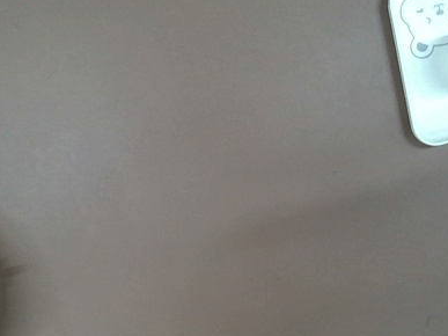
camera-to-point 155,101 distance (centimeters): 59.9
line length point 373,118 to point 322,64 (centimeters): 10.1
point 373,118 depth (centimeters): 63.0
